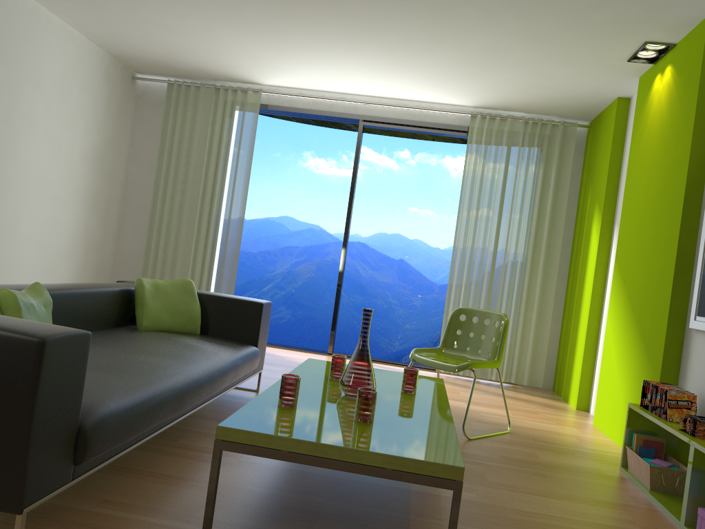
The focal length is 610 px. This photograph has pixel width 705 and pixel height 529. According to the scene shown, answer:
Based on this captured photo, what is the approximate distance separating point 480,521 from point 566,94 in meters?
3.98

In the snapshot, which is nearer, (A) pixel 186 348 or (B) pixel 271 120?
(A) pixel 186 348

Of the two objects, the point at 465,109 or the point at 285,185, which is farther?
the point at 285,185

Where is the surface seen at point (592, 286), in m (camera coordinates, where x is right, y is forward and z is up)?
(2.00, 5.09, -0.19)

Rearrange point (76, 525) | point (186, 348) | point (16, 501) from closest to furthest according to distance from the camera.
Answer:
point (16, 501) → point (76, 525) → point (186, 348)

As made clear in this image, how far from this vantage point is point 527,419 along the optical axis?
4.43m

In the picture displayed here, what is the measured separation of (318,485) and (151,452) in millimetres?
750

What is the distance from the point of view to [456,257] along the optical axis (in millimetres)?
5991

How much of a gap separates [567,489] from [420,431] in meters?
1.13

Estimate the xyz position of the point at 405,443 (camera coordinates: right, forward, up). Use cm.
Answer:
(18, 208, -61)

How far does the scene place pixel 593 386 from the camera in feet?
16.6

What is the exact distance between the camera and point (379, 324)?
12366 mm

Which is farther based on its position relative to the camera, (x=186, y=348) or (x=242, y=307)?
(x=242, y=307)

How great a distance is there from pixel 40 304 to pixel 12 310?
230mm

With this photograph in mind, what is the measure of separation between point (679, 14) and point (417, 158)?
8.86 meters

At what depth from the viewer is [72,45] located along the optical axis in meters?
5.28

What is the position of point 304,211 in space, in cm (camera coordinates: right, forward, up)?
(-97, 1237, 107)

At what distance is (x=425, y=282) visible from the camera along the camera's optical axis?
40.2ft

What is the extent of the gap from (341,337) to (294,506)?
10127mm

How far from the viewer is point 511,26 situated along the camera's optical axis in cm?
402

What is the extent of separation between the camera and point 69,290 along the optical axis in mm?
3082

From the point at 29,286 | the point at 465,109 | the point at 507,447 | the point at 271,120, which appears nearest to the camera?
the point at 29,286

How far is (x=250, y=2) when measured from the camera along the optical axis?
421 centimetres
